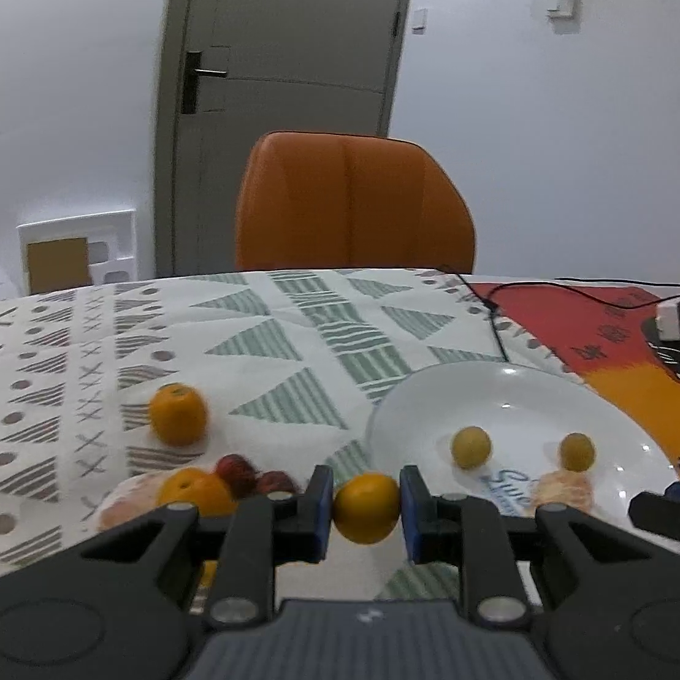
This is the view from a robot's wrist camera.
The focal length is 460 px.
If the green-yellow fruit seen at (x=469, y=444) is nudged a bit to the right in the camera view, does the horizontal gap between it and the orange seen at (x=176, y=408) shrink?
no
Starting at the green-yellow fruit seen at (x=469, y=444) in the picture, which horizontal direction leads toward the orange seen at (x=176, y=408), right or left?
left
